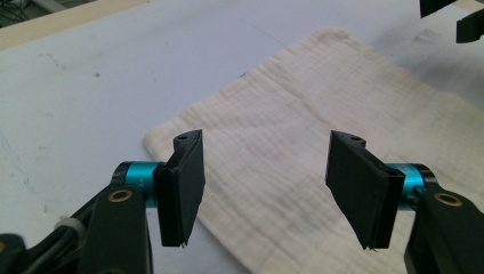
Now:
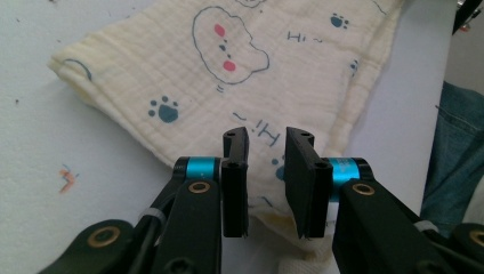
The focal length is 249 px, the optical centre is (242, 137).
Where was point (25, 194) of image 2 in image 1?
out of view
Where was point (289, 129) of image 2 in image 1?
on the gripper
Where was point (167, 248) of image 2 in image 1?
on the gripper
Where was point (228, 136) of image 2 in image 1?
on the gripper
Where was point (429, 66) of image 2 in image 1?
out of view
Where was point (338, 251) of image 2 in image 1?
on the gripper
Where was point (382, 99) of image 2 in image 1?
out of view
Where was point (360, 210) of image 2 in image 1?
on the gripper
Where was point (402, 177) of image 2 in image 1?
out of view
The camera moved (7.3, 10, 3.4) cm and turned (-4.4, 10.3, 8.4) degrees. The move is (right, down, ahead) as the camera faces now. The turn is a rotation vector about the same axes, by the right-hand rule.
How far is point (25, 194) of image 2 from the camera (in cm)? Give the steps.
Match in image 1: out of view, so can't triangulate
Depth by eye ≈ 10.3 cm
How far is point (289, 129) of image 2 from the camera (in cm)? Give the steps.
Match in image 1: it moves with the camera, so can't triangulate
Depth by eye ≈ 10.3 cm
